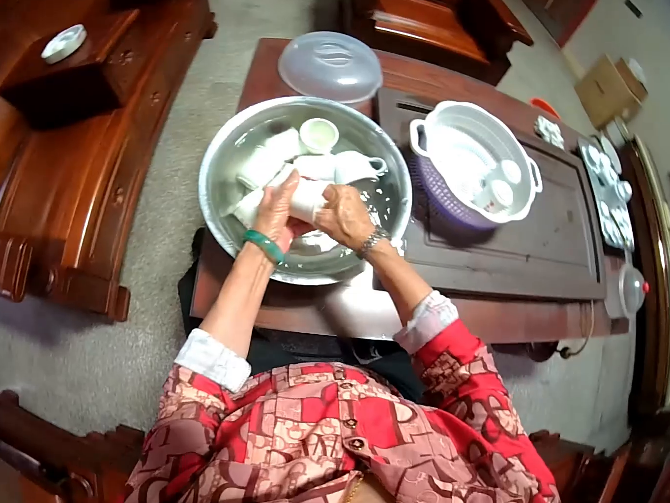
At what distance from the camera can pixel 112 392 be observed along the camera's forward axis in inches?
31.93

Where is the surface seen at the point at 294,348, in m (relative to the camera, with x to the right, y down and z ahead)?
(-0.139, 0.348, 1.038)

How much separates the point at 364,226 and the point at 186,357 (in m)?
0.265

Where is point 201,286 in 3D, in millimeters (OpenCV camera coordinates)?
(-233, 62, 494)

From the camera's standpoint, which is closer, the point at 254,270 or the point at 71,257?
the point at 254,270

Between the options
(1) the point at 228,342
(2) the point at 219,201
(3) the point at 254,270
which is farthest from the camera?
(2) the point at 219,201

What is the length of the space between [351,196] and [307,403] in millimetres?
256

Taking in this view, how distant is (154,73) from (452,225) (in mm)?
1190

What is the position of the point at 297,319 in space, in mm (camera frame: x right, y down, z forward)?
(-62, 116, 504)

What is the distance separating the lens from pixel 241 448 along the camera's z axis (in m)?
0.189

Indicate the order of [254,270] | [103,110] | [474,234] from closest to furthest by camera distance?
[254,270]
[474,234]
[103,110]

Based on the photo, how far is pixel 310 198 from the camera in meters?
0.394

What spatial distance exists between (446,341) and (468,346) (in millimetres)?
27

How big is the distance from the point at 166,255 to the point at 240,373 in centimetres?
83.9

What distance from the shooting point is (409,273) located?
36.2cm

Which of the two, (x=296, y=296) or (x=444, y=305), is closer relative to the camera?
(x=444, y=305)

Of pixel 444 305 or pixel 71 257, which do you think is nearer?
pixel 444 305

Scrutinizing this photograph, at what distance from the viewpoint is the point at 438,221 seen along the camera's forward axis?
0.588m

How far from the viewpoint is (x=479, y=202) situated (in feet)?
1.922

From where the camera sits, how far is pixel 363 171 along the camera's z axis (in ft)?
1.738

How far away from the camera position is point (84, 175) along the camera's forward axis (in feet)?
2.200

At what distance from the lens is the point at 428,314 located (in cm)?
33.8

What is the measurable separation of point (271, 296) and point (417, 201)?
1.245 ft
